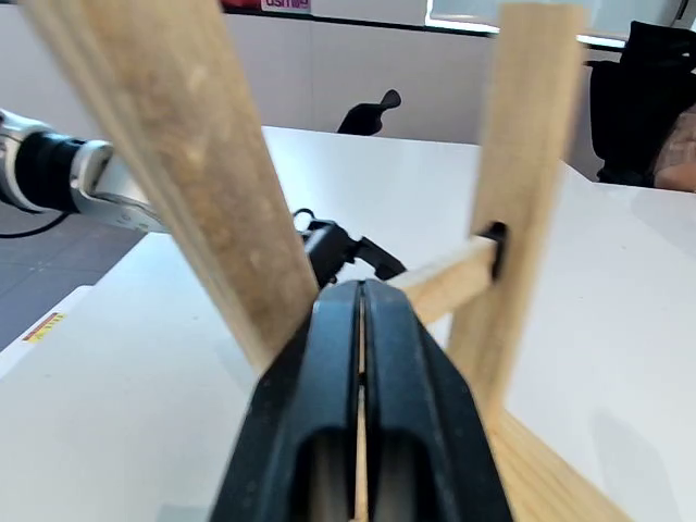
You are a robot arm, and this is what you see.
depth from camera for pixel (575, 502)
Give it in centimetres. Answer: approximately 19.5 cm
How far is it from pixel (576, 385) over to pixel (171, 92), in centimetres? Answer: approximately 31.7 cm
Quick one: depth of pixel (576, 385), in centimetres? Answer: approximately 26.4 cm
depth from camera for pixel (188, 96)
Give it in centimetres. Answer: approximately 8.5 cm
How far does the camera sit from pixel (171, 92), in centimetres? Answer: approximately 8.3 cm
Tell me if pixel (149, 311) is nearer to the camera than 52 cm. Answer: yes
